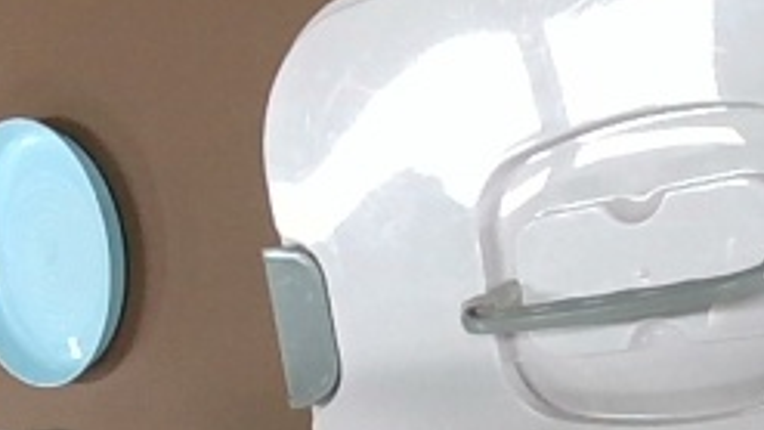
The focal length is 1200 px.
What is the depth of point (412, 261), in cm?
43.5
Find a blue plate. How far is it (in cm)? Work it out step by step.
Pixel: (38, 236)
Edge pixels: (8, 122), (72, 377)
Size in the image = √((72 - 8)² + (377 - 122)²) = 263 px
Real size ≈ 18.1 cm
Distance from the camera = focal length · real size / size in the image = 1200 · 18.1 / 263 = 82.6 cm
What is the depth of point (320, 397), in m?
0.471
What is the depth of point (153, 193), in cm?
75.6
